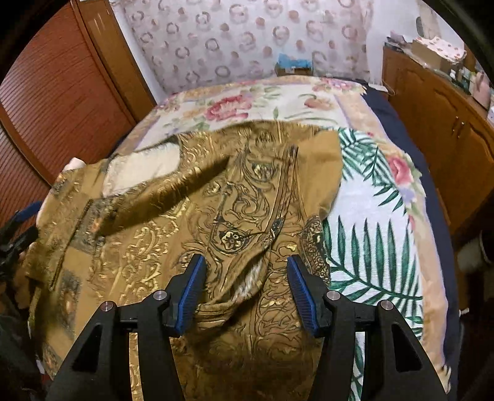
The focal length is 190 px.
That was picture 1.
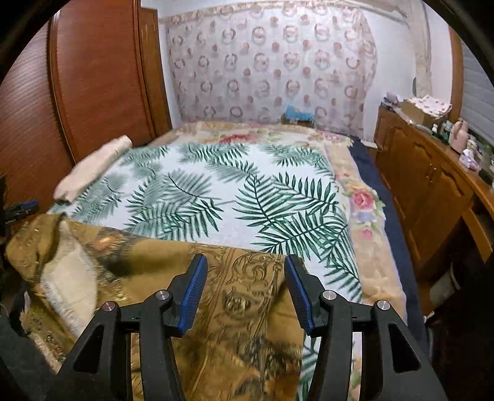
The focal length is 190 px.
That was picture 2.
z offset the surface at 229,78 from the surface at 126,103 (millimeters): 746
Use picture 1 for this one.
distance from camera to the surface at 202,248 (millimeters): 128
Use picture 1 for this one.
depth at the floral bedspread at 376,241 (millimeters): 113
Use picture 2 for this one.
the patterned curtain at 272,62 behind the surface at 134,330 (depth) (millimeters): 1441
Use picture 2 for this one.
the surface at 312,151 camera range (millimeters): 386
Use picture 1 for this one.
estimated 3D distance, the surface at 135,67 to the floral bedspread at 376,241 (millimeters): 2273
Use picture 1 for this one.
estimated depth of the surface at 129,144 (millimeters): 793
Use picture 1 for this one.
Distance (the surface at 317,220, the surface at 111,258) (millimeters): 189
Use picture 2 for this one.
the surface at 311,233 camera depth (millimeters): 228
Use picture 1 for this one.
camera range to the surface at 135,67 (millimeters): 1317
